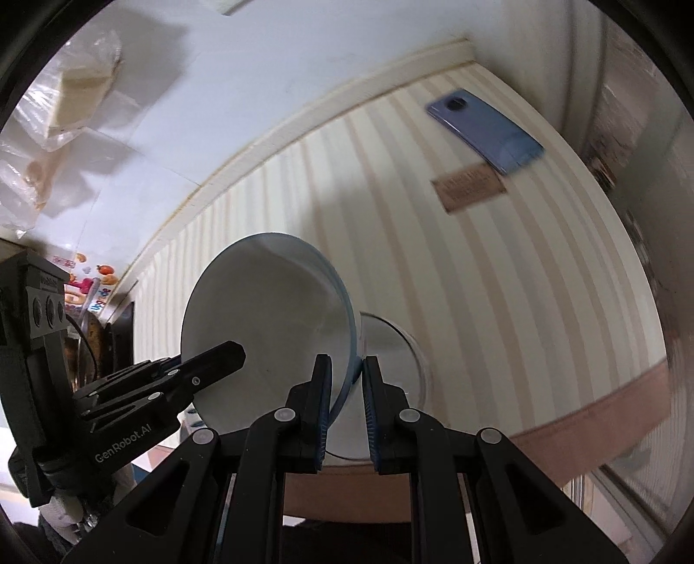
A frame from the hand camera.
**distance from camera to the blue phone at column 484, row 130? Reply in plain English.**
Approximately 240 millimeters.

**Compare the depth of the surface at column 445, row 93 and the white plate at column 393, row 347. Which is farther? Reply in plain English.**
Probably the surface at column 445, row 93.

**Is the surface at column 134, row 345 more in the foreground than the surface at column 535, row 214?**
No.

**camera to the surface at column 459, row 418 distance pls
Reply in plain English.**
Estimated at 208 millimeters.

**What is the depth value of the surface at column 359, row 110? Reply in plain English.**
Approximately 341 millimeters.

